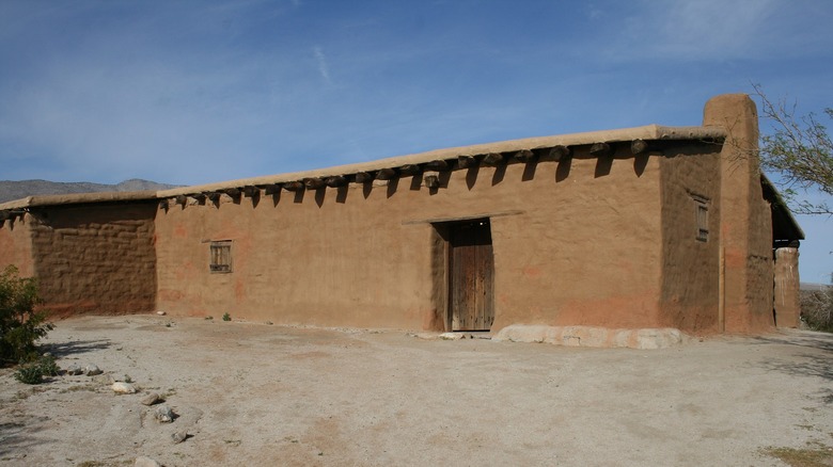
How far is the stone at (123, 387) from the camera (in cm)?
678.9
